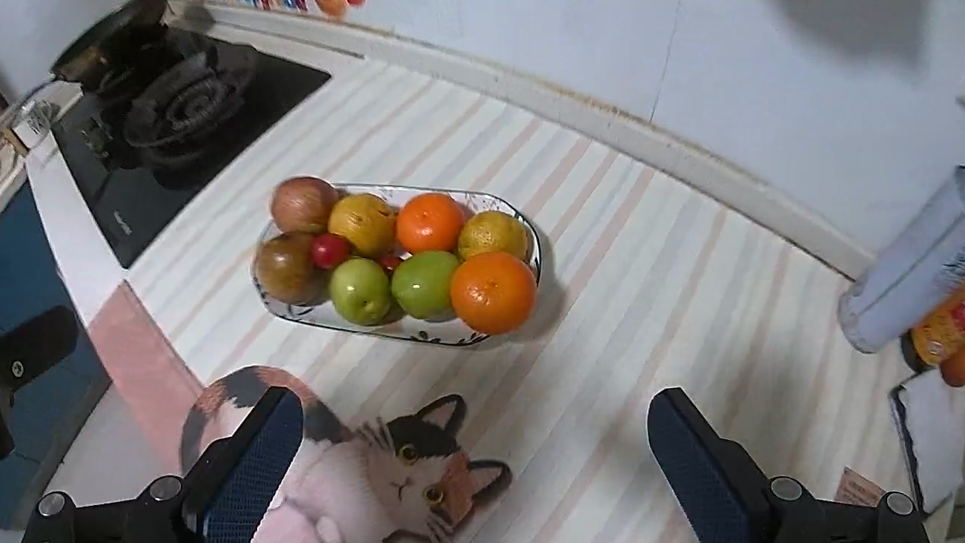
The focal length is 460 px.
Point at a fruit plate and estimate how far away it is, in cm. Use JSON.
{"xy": [326, 318], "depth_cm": 38.6}
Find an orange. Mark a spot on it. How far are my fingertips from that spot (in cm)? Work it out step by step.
Where the fingertips would meet: pixel (477, 392), depth ≈ 12.9 cm
Orange: pixel (495, 288), depth ≈ 32.6 cm
Ahead = object depth - fingertip depth = 32.6 - 12.9 = 19.7 cm
Right of the fingertips ≈ 1.4 cm
Down from the fingertips ≈ -2.1 cm
Distance = √(ahead² + right² + down²) = √(19.7² + 1.4² + (-2.1)²) = 19.9 cm
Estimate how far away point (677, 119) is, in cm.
42.4
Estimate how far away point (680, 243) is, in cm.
42.5
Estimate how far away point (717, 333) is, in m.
0.374
